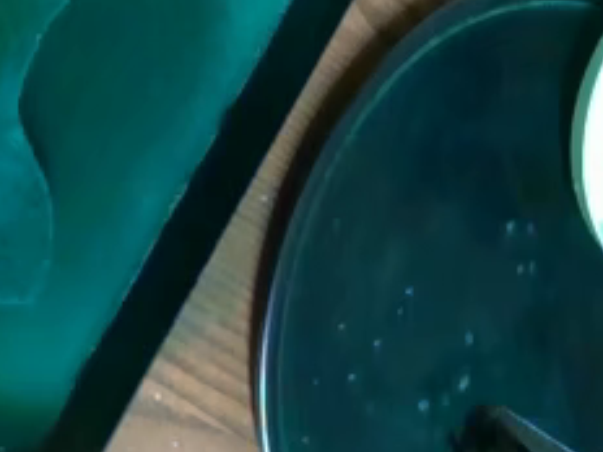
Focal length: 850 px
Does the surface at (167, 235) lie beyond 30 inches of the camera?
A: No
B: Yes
A
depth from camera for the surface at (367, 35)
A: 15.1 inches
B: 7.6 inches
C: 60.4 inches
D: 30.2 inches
A
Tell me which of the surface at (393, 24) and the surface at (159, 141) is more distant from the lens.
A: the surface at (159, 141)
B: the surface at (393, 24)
B
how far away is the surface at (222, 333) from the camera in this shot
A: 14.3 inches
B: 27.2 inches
A
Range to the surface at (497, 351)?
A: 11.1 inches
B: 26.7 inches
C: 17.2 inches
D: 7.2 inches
C
